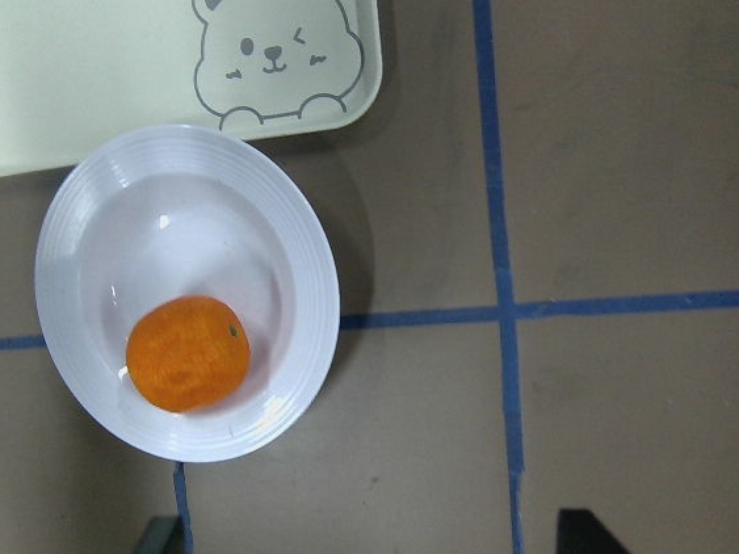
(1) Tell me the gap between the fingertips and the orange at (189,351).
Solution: I estimate 22.7 centimeters.
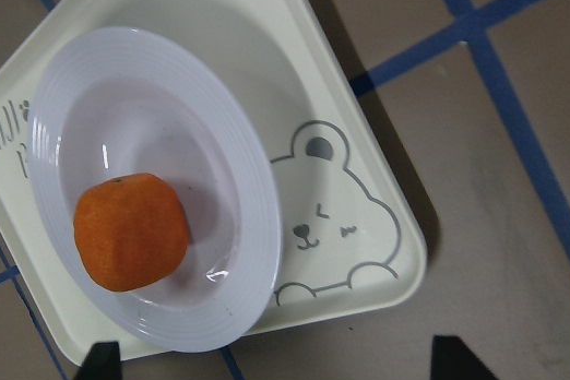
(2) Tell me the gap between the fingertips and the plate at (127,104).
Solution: I estimate 21.0 centimeters.
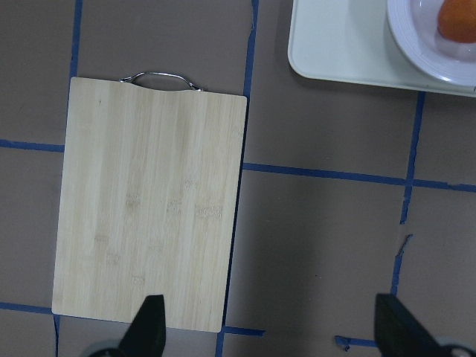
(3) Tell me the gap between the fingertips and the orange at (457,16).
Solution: I estimate 44.7 centimeters.
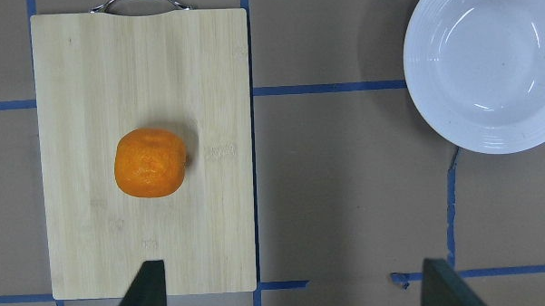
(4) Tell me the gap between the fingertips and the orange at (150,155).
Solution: I estimate 29.6 centimeters.
